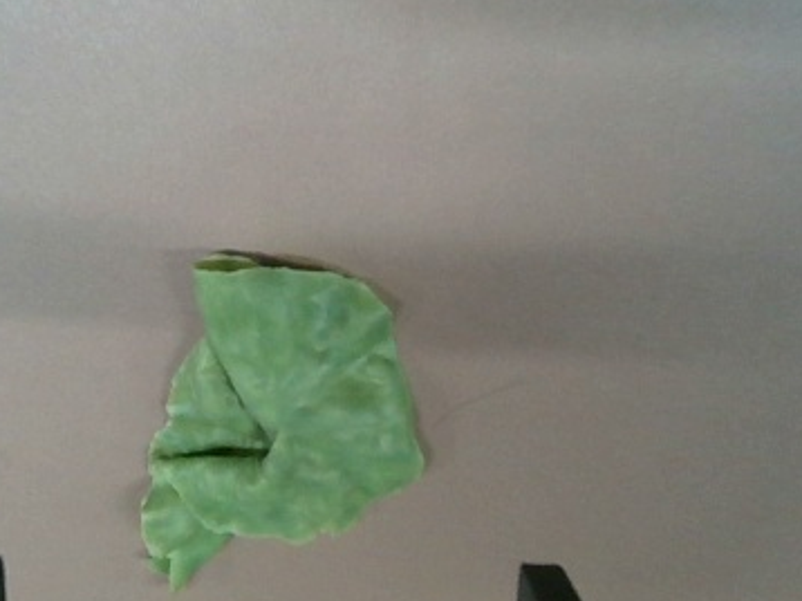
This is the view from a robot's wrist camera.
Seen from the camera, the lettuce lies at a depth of 28.4 cm.
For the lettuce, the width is 8.5 cm.
